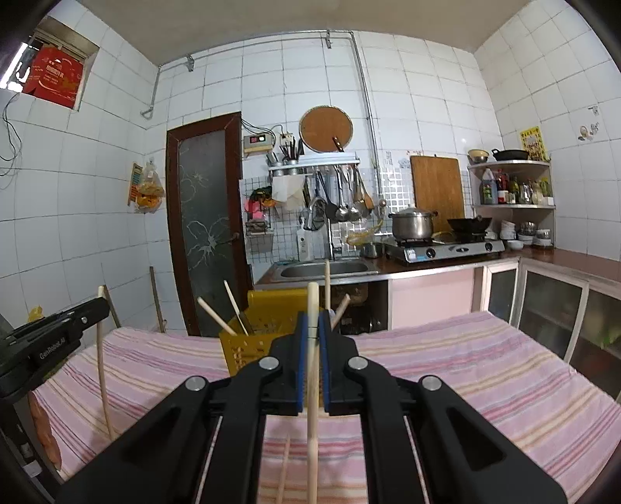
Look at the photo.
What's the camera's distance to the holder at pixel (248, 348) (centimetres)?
About 29.3 cm from the camera.
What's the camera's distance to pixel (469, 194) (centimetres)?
About 157.2 cm from the camera.
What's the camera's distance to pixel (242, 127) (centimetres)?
About 151.7 cm from the camera.
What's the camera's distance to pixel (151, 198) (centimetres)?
About 152.1 cm from the camera.
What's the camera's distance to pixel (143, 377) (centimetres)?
About 33.5 cm from the camera.
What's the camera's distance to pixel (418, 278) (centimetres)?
About 108.8 cm from the camera.
